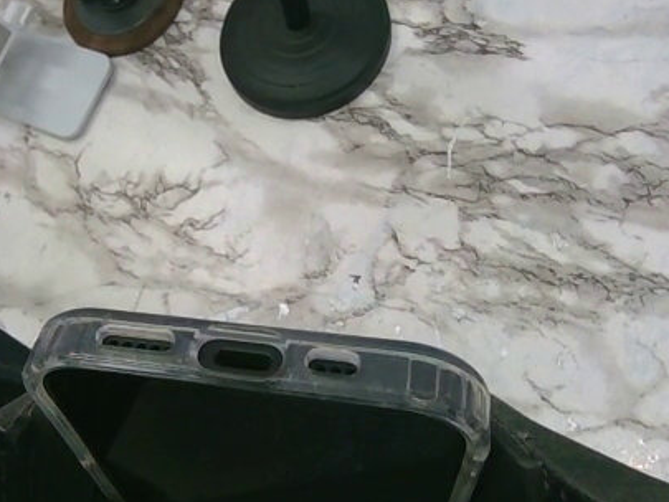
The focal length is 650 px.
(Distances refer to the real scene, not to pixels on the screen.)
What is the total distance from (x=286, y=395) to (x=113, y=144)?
391 mm

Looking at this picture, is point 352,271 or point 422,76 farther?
point 422,76

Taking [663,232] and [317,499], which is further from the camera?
[663,232]

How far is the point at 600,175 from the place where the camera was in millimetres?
378

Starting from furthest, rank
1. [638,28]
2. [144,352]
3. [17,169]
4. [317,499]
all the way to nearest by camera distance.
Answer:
1. [17,169]
2. [638,28]
3. [317,499]
4. [144,352]

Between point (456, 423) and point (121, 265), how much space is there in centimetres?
35.7

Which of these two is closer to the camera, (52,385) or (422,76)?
(52,385)

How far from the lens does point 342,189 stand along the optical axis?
15.84 inches

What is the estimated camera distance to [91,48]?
46.3 cm

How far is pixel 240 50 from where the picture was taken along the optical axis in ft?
1.399

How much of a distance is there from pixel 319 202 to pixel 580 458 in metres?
0.319

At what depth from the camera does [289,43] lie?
1.369 feet

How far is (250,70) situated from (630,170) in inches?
9.25

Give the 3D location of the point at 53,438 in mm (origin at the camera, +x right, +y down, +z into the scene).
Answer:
(-50, 33, 109)

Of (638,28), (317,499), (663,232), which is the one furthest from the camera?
(638,28)

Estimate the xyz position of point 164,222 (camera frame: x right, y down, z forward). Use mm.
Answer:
(-110, -19, 416)

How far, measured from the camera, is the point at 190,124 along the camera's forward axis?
1.425 feet

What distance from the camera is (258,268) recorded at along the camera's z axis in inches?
15.58

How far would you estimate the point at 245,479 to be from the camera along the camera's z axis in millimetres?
114

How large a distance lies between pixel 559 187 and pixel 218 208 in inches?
8.02

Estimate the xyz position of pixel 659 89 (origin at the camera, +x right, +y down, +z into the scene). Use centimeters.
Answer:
(18.5, -9.1, 38.8)

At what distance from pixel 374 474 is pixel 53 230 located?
38.2 cm

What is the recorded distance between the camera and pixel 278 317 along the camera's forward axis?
384mm
